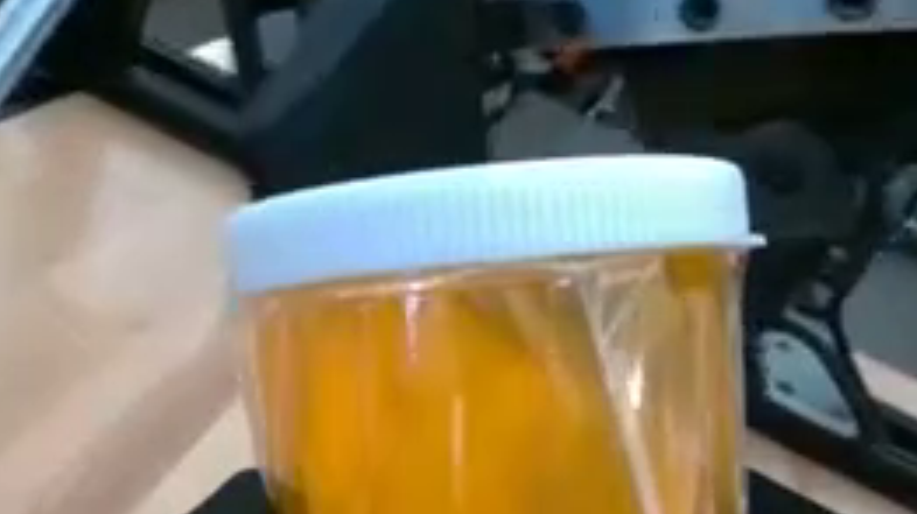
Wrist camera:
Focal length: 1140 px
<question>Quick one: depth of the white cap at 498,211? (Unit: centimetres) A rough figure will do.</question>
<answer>9 cm.</answer>
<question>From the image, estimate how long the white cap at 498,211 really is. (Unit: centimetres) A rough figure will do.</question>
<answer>4 cm.</answer>
